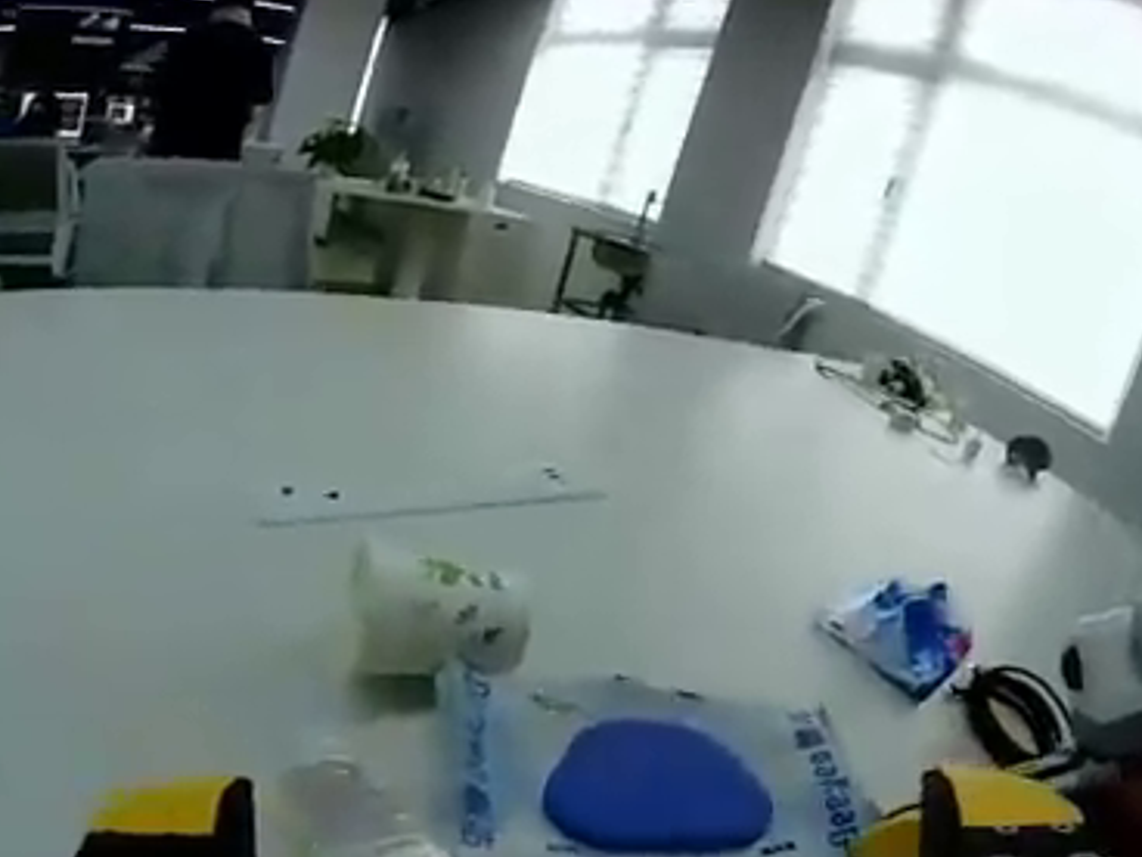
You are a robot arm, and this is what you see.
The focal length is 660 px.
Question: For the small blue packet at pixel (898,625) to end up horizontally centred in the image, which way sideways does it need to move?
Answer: left

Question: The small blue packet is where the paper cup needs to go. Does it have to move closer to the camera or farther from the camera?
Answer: farther

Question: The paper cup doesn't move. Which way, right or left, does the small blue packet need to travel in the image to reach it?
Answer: left

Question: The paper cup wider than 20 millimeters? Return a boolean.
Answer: true

